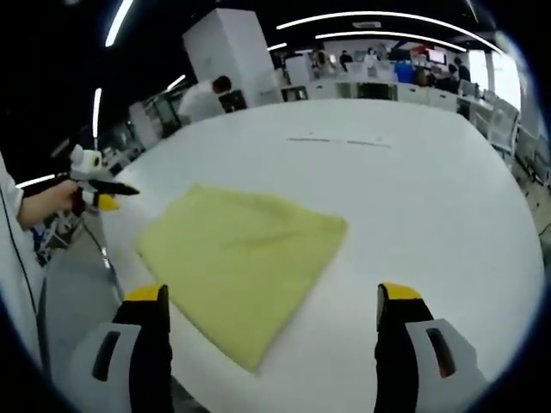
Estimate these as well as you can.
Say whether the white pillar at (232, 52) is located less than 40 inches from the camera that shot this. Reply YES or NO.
NO
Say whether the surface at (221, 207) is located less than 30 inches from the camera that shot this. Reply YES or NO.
YES
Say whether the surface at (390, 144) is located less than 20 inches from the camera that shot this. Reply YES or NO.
YES
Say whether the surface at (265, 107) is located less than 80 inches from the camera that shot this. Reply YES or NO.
YES
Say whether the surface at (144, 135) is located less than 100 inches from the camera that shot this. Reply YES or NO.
NO
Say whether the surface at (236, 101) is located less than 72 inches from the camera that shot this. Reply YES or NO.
NO
